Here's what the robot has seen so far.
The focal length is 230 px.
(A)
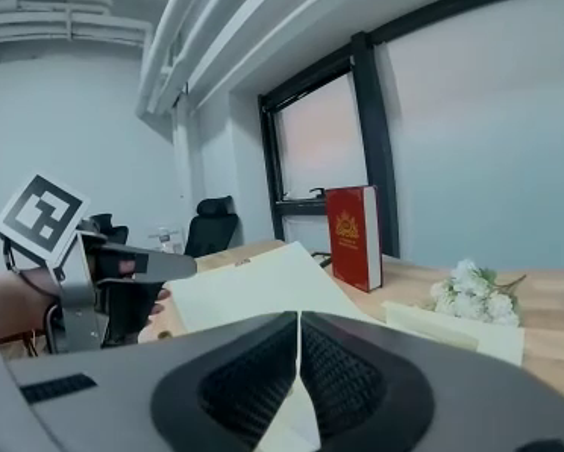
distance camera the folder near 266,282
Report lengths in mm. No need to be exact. 466 millimeters.
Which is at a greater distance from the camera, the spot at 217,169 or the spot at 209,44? The spot at 217,169.
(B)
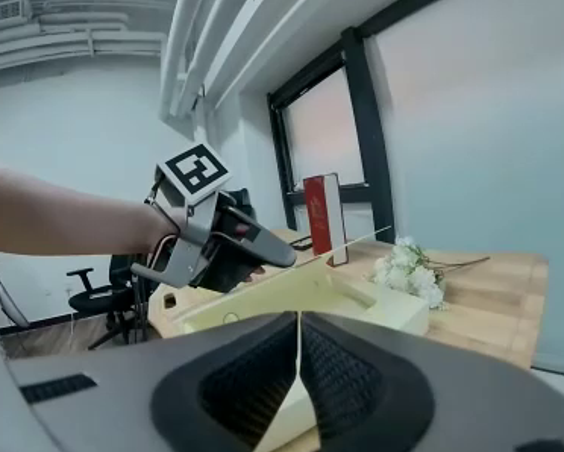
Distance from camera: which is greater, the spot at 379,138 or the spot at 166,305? The spot at 379,138.
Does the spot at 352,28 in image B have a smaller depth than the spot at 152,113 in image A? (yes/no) Yes.
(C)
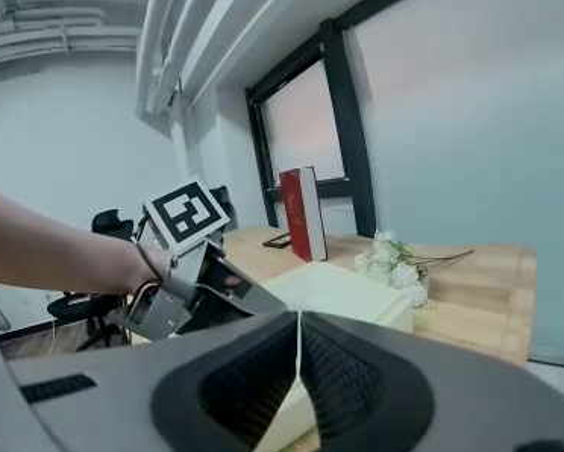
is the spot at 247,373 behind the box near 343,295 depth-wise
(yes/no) No.
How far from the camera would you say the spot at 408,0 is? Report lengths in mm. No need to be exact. 627 millimeters.
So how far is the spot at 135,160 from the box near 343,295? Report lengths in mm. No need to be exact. 2520 millimeters.
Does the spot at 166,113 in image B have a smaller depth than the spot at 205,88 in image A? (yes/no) No.
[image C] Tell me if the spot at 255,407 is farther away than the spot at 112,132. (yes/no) No.
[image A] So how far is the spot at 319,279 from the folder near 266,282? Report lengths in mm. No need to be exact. 121 millimeters.
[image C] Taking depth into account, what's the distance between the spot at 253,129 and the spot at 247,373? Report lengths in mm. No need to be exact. 1849 millimeters.
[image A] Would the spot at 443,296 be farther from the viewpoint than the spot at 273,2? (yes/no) No.
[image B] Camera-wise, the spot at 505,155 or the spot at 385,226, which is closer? The spot at 505,155.
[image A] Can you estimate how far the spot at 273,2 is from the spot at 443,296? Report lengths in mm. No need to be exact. 1390 millimeters.
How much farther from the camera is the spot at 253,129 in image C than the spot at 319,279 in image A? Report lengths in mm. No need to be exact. 1216 millimeters.
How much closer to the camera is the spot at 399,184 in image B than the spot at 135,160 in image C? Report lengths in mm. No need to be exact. 1053 millimeters.
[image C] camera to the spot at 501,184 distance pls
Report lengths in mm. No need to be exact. 629 millimeters.
